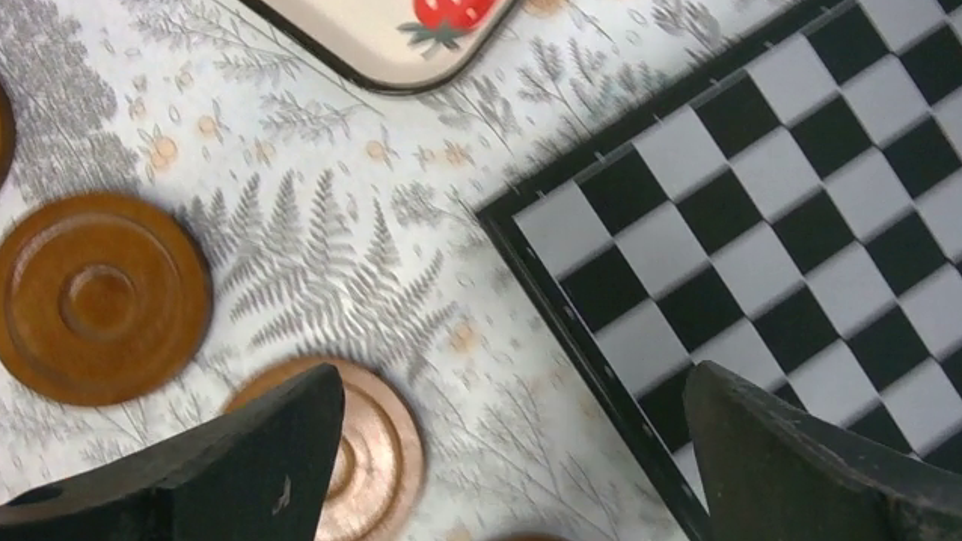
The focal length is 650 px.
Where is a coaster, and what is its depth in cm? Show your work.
Location: (95, 288)
Endpoints: (63, 199), (129, 398)
Apparent size = √((129 - 63)² + (398 - 199)²) = 210 px
Actual size ≈ 10.5 cm
Distance = focal length × actual size / apparent size = 650 × 10.5 / 210 = 32.5 cm
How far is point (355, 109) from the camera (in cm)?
34.2
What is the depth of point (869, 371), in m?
0.336
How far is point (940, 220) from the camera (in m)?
0.338
